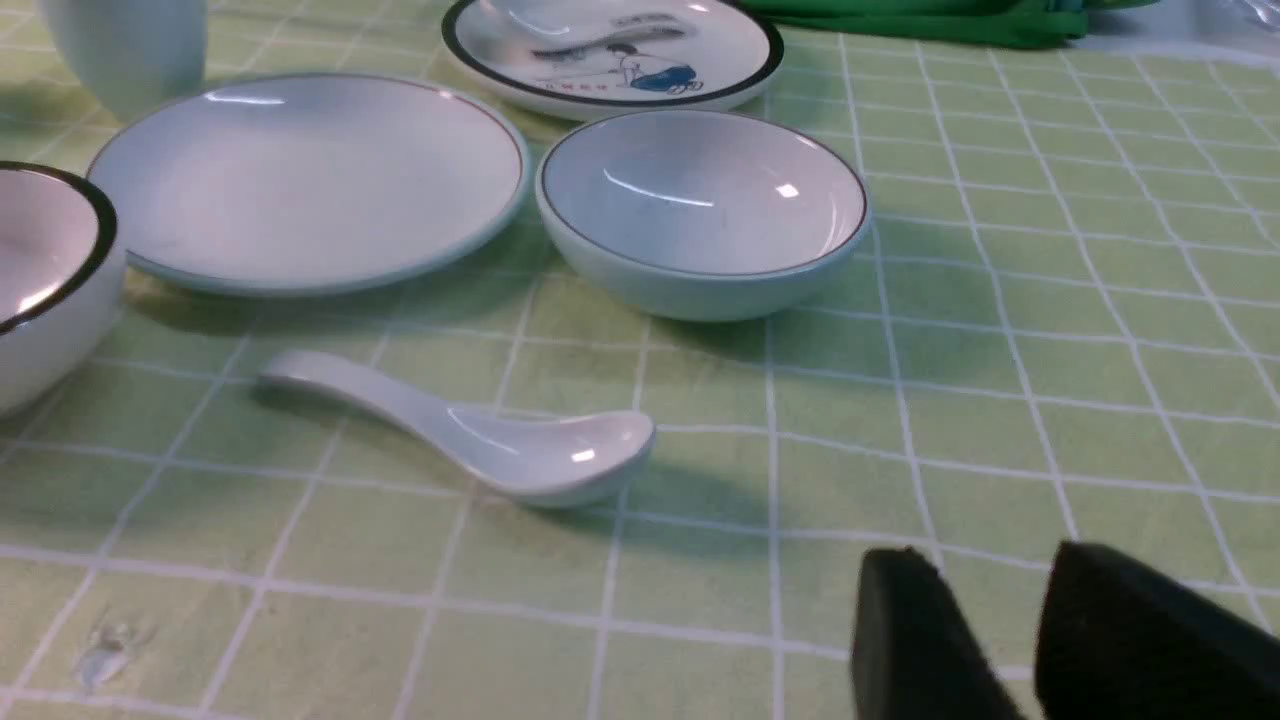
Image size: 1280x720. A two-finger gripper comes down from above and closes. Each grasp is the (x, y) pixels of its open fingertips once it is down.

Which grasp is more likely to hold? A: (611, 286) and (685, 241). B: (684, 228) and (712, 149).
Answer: B

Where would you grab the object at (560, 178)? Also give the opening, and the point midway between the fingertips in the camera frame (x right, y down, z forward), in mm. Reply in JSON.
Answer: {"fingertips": [[689, 248], [879, 271]], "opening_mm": 78, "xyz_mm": [52, -48, 372]}

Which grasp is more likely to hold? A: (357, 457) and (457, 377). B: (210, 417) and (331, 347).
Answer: A

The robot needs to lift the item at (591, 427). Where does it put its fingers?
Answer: [[424, 513], [528, 392]]

